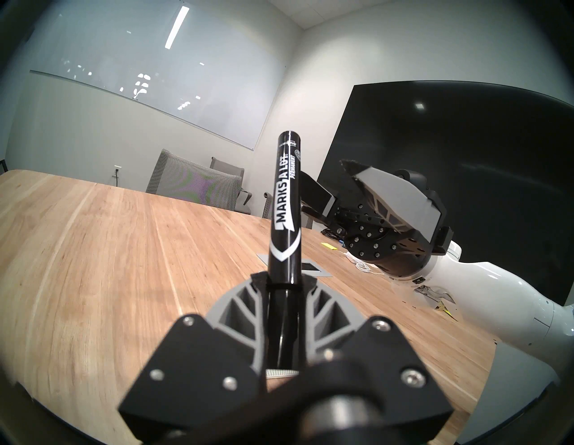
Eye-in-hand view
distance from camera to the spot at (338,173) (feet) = 5.1
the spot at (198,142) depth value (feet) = 8.0
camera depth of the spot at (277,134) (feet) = 8.3
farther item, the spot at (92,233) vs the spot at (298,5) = spot at (298,5)
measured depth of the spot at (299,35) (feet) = 8.6
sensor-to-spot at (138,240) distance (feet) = 1.5
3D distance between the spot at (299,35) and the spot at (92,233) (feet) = 11.2
